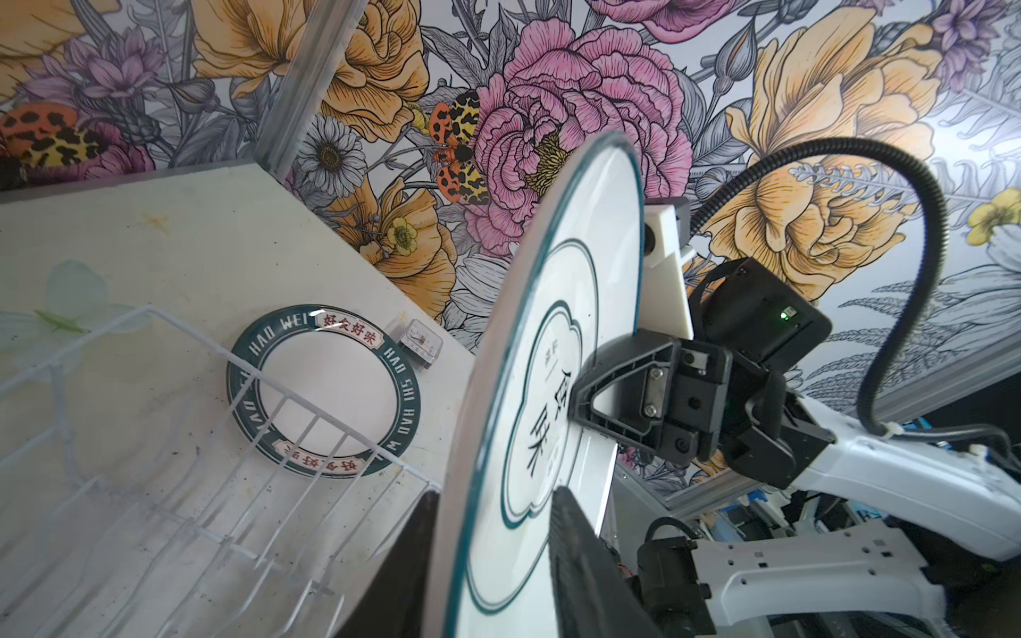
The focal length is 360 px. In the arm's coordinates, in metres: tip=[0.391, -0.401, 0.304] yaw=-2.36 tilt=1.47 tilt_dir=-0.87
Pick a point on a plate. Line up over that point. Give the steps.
Plate: at (317, 349)
Where the gripper would land: (493, 515)
Offset right in the picture ≈ -0.051 m
Offset up in the picture ≈ 0.270 m
Picture right, in the arm's axes = (cos(yaw), sin(yaw)) = (cos(-2.36), sin(-2.36)) = (-0.710, -0.704)
Picture up, in the arm's axes = (-sin(yaw), cos(yaw)) = (0.704, -0.710)
Move = offset right * picture right + offset up * picture up = -0.051 * (-0.710, -0.704) + 0.270 * (0.704, -0.710) = (0.226, -0.156) m
Target = tip + move = (0.391, -0.401) + (0.226, -0.156) = (0.617, -0.557) m
Distance to move = sqrt(0.226^2 + (-0.156)^2) = 0.275 m
Lined up to begin with (within 0.02 m)? 0.275 >= 0.02, so no
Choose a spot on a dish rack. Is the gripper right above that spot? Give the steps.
Dish rack: at (165, 535)
Where the gripper would land: (493, 515)
Offset right in the picture ≈ -0.074 m
Offset up in the picture ≈ 0.080 m (as if seen from straight overhead; perspective puts the point's pixel below the landing spot)
Picture right, in the arm's axes = (cos(yaw), sin(yaw)) = (cos(-2.36), sin(-2.36)) = (-0.710, -0.704)
Picture up, in the arm's axes = (-sin(yaw), cos(yaw)) = (0.704, -0.710)
Move = offset right * picture right + offset up * picture up = -0.074 * (-0.710, -0.704) + 0.080 * (0.704, -0.710) = (0.109, -0.005) m
Target = tip + move = (0.391, -0.401) + (0.109, -0.005) = (0.500, -0.406) m
Distance to move = sqrt(0.109^2 + (-0.005)^2) = 0.109 m
Lined up (within 0.02 m)? 0.109 >= 0.02, so no
